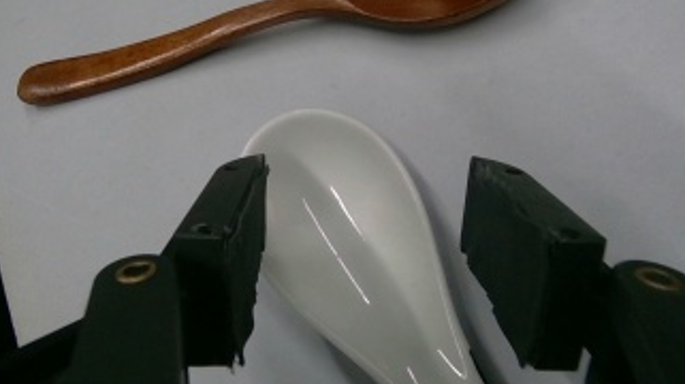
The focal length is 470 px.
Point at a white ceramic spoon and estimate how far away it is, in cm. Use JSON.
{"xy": [353, 267], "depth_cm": 9.7}
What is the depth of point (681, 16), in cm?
13.3
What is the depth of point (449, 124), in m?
0.131
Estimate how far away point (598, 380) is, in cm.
6.3
